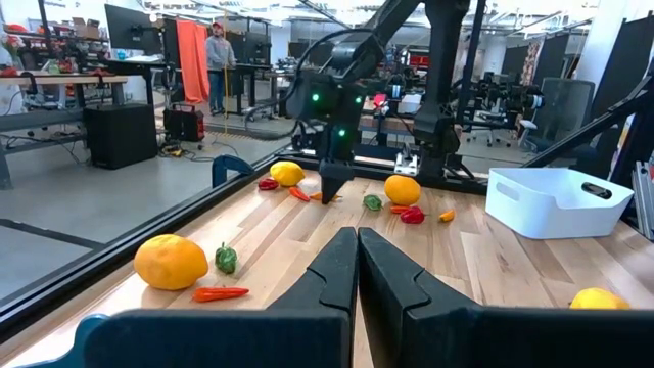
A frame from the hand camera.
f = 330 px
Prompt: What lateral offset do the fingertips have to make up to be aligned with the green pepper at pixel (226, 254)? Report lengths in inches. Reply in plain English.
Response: Taken left-right from the claw, the green pepper at pixel (226, 254) is located 5.3 inches left.

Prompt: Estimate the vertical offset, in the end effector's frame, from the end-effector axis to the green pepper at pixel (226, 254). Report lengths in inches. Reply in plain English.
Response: The up/down offset of the green pepper at pixel (226, 254) from the tool axis, in gripper coordinates, is 6.1 inches down.

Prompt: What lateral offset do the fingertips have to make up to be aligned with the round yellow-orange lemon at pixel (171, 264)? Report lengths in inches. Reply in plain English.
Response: Taken left-right from the claw, the round yellow-orange lemon at pixel (171, 264) is located 6.8 inches left.

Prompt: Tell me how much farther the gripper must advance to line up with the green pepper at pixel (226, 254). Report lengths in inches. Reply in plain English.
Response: In the pointing direction, the distance still to close between the jaws and the green pepper at pixel (226, 254) is 9.8 inches.

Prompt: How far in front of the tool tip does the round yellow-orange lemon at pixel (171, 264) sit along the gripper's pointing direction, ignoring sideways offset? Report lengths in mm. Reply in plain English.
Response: The fingertips would draw level with the round yellow-orange lemon at pixel (171, 264) after a forward move of 195 millimetres.

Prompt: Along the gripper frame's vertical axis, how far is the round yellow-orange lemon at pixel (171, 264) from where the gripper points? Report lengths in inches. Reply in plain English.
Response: The gripper's vertical error to the round yellow-orange lemon at pixel (171, 264), expressed in its own frame, is 5.3 inches down.

